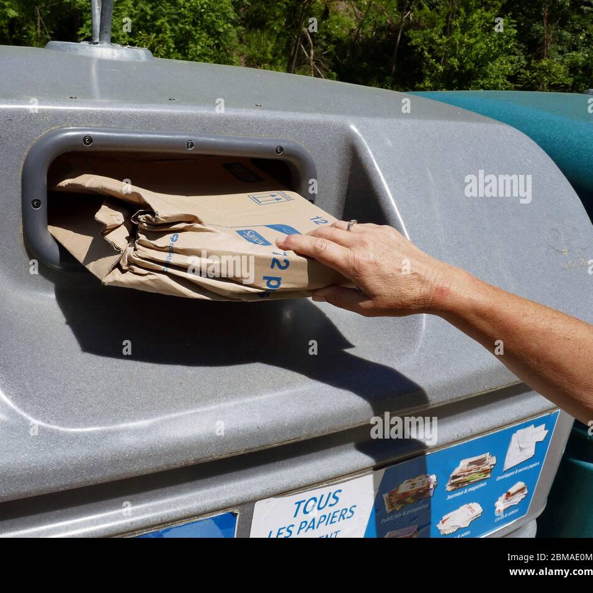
> i need the depth for the blue and white sticker near (x=422, y=493)
Give it in cm. Answer in a sentence.
As far as I can tell, the blue and white sticker near (x=422, y=493) is 122.0 centimeters from the camera.
> How far is it from the blue and white sticker near (x=422, y=493) over to the cardboard packaging near (x=186, y=227)? Give it in cm. Answer in a sentence.
From the blue and white sticker near (x=422, y=493) to the cardboard packaging near (x=186, y=227) it is 39.6 centimeters.
